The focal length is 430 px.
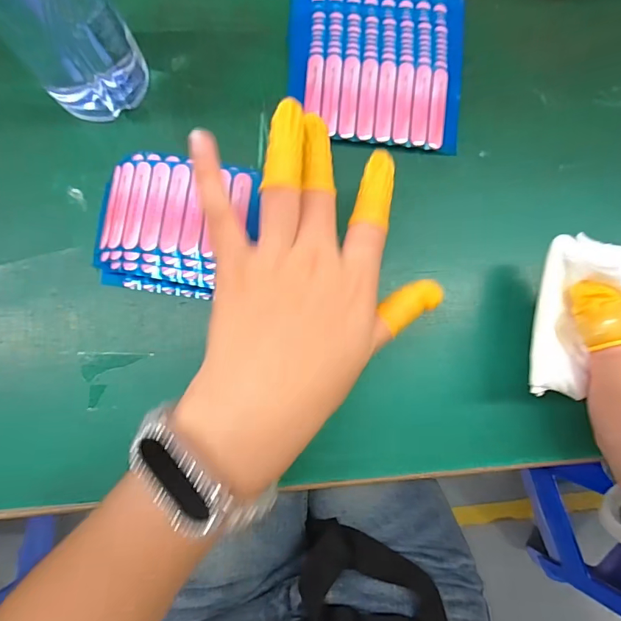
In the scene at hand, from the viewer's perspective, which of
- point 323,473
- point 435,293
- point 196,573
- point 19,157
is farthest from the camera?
point 196,573

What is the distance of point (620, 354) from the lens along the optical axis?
0.205 meters

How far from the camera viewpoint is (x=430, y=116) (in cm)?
28.0

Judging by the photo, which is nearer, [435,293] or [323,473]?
[435,293]

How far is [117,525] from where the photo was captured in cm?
19.8

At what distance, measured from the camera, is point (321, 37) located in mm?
281

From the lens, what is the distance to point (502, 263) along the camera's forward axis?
294 mm

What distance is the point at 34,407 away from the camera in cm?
26.5

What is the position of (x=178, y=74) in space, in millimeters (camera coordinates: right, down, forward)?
(-88, -158, 291)

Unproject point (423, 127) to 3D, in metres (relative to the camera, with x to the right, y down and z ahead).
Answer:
(0.074, -0.120, 0.279)

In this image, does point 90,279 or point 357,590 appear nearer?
point 90,279

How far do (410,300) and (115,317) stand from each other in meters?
0.179

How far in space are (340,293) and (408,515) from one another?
0.317 m

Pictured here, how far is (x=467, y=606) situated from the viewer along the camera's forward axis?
40.1 centimetres

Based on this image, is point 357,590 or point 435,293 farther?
point 357,590

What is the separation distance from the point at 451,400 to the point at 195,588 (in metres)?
0.293

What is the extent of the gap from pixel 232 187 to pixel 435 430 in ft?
0.625

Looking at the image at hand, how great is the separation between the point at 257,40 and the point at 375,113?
0.098 metres

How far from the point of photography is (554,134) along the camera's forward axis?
0.952ft

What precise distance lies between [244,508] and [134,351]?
0.135 meters

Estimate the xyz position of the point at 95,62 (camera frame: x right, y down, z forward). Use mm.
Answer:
(-117, -135, 239)

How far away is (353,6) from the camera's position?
285 mm

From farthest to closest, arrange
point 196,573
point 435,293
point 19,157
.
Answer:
1. point 196,573
2. point 19,157
3. point 435,293
